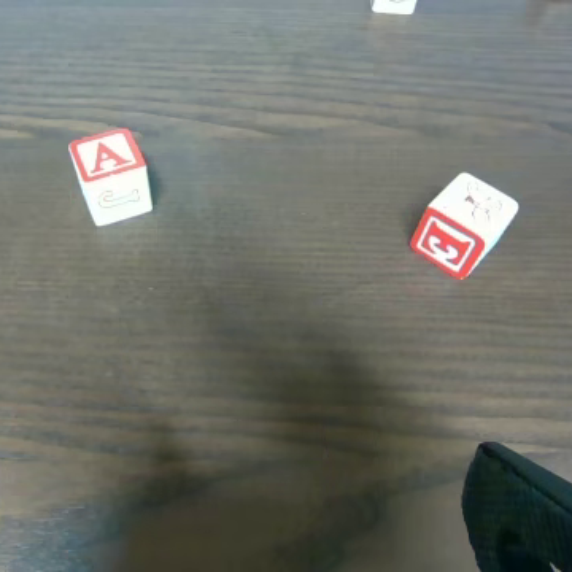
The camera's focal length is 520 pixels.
What is the up/down distance the TCP must travel in the tool frame to align with the red-faced cube at (110, 164)? In millimetres, please. Return JSON. Count up as positive.
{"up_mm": 19}

right of the claw: the red-faced cube at (110, 164)? Return JSON.
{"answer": false}

tcp to the red-faced cube at (110, 164) along the approach axis, how far
In millimetres, please. Return JSON.
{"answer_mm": 166}

